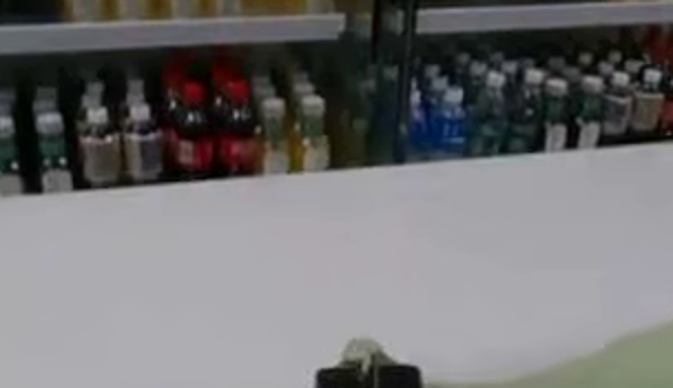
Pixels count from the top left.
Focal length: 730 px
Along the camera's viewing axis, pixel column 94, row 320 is 0.347 m out.
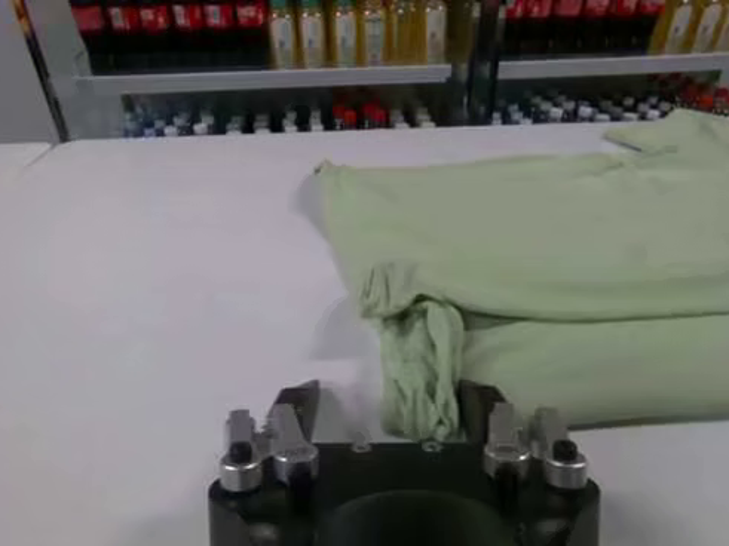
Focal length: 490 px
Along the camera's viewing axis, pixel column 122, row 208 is 0.407 m out.
